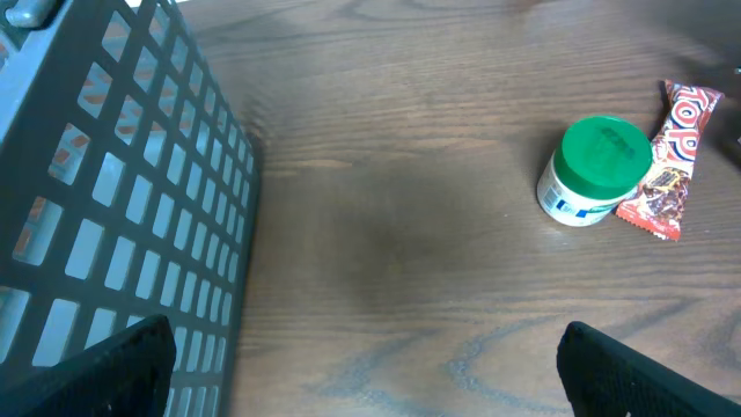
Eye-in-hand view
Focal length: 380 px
finger-to-jar gap (centimeters) ... 26.6
